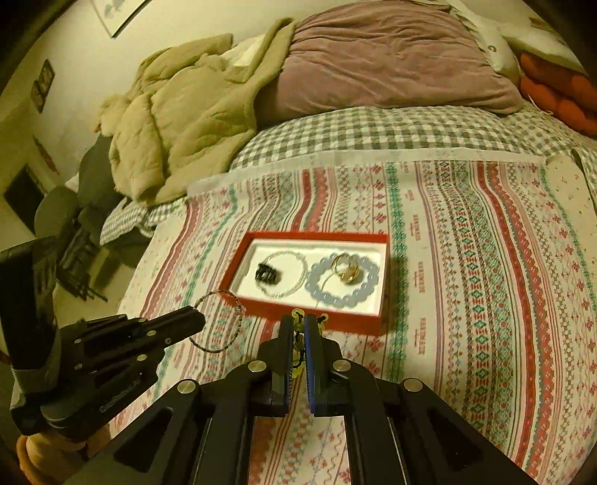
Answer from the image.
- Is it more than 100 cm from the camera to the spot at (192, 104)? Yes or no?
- No.
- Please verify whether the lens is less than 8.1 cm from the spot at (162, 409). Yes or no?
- Yes.
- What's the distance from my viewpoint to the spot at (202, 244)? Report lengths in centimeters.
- Approximately 40.9 cm.
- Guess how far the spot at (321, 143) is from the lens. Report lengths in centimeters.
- Approximately 40.0 cm.
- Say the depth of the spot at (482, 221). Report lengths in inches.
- Approximately 9.2 in.
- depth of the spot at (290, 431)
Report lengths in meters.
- Approximately 0.187 m.
